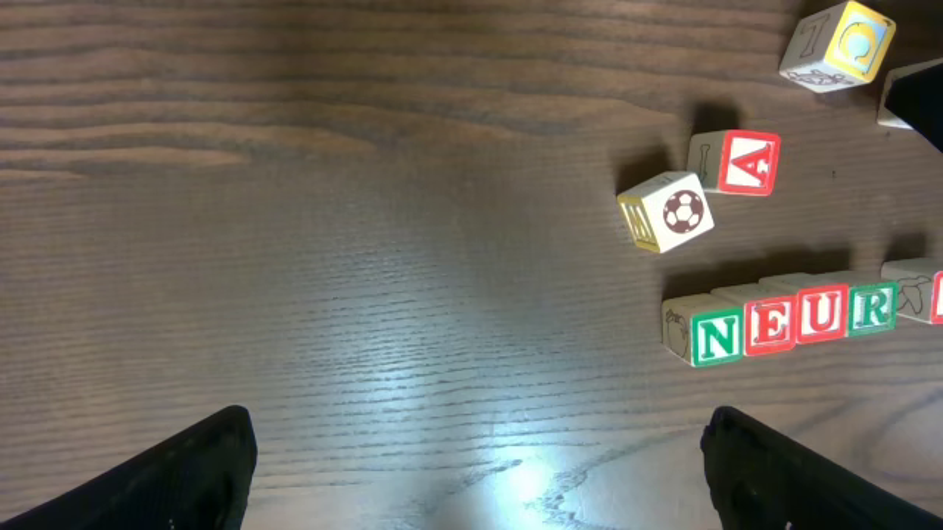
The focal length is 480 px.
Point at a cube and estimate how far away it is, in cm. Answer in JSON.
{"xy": [840, 43], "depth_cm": 22.7}
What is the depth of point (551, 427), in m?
0.278
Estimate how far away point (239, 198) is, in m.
0.233
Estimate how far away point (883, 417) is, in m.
0.308
